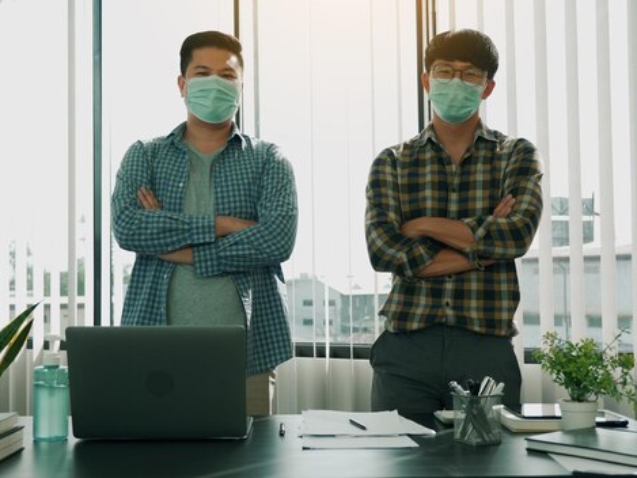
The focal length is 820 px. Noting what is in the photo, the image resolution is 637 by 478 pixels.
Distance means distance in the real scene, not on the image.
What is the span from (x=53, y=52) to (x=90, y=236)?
3.05 ft

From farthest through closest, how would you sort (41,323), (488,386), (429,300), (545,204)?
1. (41,323)
2. (545,204)
3. (429,300)
4. (488,386)

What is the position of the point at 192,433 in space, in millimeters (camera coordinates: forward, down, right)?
(1596, 381, -247)

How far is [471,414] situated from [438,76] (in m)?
1.19

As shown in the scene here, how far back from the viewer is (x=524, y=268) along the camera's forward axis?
313cm

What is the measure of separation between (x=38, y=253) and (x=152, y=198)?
164cm

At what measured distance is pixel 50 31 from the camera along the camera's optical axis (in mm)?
3981

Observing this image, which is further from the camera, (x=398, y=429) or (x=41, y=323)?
(x=41, y=323)

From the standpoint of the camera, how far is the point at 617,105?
300 cm

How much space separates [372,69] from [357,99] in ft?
0.45

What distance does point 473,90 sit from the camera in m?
2.43

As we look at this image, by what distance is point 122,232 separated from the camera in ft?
8.16

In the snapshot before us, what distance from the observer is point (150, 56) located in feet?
12.4

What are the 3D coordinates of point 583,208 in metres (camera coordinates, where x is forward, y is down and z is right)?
(3.04, -0.11, 0.98)

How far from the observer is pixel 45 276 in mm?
3947

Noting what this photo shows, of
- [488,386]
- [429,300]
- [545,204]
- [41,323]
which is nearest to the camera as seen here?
[488,386]

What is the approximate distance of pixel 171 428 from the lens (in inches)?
62.6

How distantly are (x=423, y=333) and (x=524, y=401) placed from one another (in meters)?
1.05

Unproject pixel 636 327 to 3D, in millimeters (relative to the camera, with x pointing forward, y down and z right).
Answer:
(2930, 318, 1136)

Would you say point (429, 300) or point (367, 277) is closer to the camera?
point (429, 300)

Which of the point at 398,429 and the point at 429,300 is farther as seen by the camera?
the point at 429,300

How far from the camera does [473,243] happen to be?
2287 millimetres

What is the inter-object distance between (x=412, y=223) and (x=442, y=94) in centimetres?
40
